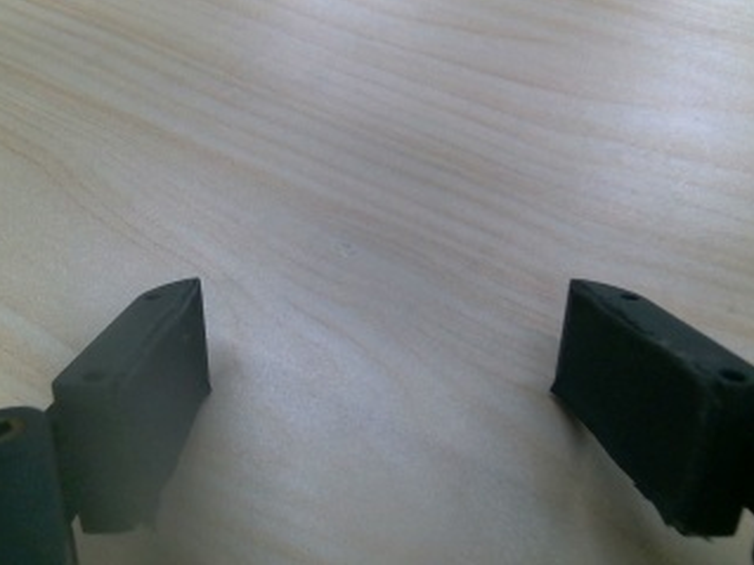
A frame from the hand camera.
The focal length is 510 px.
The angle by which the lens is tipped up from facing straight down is 30°.
